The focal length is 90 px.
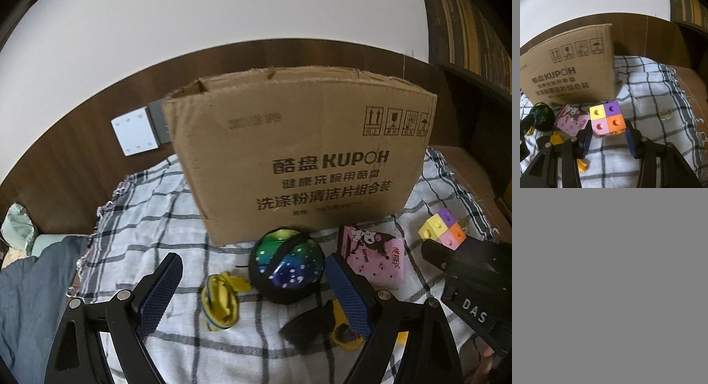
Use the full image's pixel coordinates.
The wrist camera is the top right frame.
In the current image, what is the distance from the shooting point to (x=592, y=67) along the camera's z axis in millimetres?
131

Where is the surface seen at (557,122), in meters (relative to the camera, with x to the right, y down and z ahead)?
(-0.106, 0.051, 0.137)

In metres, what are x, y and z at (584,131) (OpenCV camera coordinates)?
(-0.030, 0.039, 0.084)

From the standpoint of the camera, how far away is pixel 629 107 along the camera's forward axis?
172mm

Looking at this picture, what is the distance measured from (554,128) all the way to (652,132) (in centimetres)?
19.6

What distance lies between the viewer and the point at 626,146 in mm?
125

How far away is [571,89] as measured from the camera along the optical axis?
0.515ft

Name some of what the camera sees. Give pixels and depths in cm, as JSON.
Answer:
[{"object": "checked cloth", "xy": [651, 101], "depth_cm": 18.5}]

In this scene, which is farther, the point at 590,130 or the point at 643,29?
the point at 643,29

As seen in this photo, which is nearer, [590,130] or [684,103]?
[590,130]

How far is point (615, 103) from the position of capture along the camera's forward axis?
0.381 feet

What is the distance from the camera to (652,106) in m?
0.18

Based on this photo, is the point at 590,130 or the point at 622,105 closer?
the point at 590,130

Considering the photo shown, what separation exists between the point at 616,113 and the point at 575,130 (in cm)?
7.8

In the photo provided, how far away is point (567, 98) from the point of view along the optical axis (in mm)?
173

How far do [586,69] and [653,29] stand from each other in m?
0.30

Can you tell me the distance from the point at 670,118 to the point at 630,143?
0.13 m

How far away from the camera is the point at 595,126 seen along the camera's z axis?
0.320 feet
